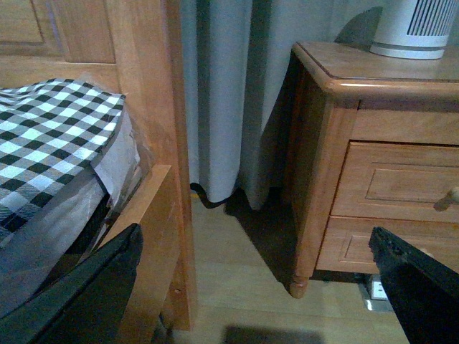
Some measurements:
Which way, and how far, should the hand shift sideways to be centered on the drawer at 397,182? Answer in centimeters. Tell me briefly. -> About 26.4cm to the right, I think.
Robot self-check: advance 17cm in gripper direction; still short of the drawer at 397,182? -> Yes.
Quick one: fingertip distance to the checked cover at 58,121? Answer in centimeters. Tell me briefly. -> approx 24.0cm
